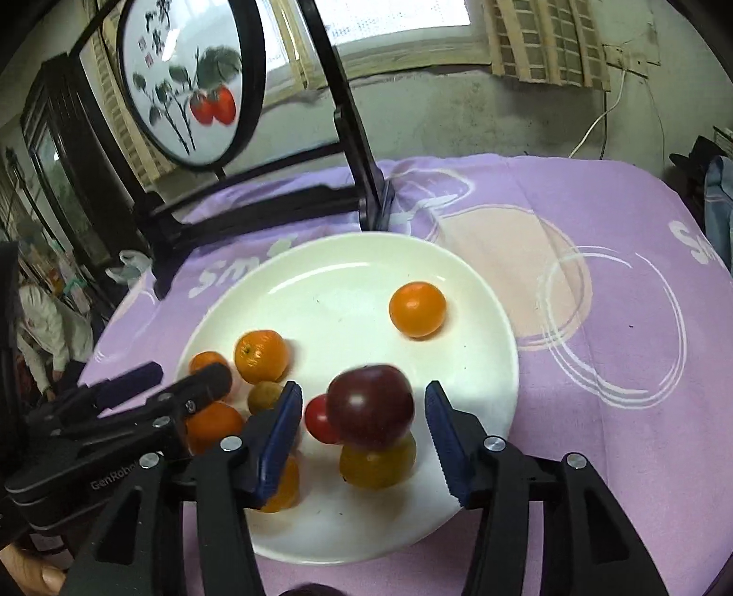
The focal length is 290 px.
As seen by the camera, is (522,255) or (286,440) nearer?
(286,440)

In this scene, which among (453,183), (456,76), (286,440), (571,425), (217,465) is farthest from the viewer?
(456,76)

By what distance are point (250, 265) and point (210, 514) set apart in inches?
12.41

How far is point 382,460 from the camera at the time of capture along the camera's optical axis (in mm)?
124

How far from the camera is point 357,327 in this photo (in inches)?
8.89

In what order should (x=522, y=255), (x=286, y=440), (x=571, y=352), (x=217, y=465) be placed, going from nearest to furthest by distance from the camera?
1. (x=217, y=465)
2. (x=286, y=440)
3. (x=571, y=352)
4. (x=522, y=255)

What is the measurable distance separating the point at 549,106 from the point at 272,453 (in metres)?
1.00

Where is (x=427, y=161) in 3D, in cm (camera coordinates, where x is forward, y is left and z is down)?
(38.2, -8.7, -19.8)

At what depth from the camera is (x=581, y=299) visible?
180mm

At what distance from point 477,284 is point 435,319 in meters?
0.04

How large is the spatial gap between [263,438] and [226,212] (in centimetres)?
34.5

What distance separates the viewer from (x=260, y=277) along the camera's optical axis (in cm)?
26.5

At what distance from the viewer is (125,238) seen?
107.1 centimetres

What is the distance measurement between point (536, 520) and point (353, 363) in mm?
163

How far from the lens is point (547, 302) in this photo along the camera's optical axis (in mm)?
190

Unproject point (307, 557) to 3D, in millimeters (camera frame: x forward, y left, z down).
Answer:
(98, 29, 126)

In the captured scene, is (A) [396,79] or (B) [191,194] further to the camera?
(A) [396,79]

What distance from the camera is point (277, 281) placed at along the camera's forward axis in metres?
0.27

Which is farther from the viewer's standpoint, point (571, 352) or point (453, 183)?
point (453, 183)

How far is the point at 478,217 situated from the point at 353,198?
0.13 m

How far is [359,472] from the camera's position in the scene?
125mm

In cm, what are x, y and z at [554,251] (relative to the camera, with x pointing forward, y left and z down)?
(21.4, -16.4, -4.2)

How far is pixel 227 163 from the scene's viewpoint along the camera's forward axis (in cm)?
27.1
